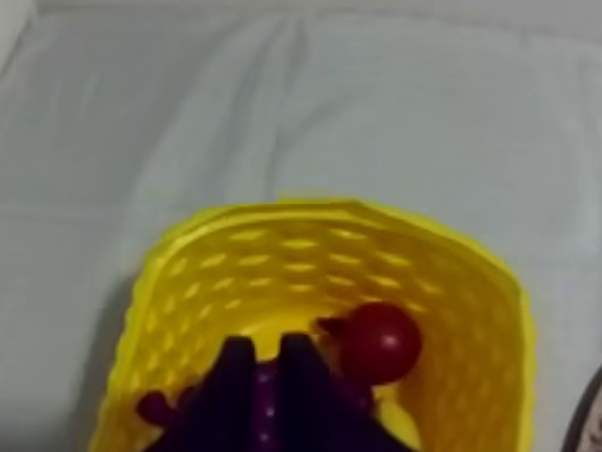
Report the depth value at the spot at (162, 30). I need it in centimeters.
53.8 cm.
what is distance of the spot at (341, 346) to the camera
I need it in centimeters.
37.2 cm.
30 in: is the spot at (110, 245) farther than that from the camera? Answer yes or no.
No.
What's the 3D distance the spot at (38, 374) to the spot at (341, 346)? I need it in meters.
0.199 m.
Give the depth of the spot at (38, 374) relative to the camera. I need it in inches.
15.1 in.
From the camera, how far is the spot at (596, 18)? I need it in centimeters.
50.3 cm.
